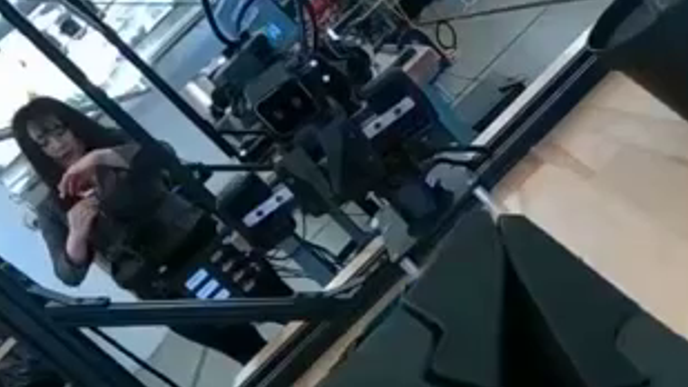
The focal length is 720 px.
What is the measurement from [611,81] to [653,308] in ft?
1.228

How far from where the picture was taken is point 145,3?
14.904 feet

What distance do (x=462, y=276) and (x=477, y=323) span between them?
0.011 meters

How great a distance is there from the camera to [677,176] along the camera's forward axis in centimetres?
48.6

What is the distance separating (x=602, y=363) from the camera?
0.063 meters

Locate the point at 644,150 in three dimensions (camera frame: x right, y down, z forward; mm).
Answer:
(240, -34, 552)

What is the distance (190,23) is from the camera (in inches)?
181.11

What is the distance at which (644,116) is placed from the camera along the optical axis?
1.951ft

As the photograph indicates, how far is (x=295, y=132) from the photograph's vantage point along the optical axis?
618 millimetres

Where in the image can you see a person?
(90, 210)

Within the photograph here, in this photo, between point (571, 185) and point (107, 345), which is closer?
point (571, 185)

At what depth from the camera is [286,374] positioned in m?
0.803

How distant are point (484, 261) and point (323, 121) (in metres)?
0.534

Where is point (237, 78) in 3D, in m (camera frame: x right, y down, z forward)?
(-0.093, -0.103, 0.651)

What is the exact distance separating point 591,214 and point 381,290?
0.293 meters

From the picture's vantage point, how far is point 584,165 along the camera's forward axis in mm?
619

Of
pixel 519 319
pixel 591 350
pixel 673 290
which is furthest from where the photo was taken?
pixel 673 290

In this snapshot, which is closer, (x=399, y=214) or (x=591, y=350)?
(x=591, y=350)
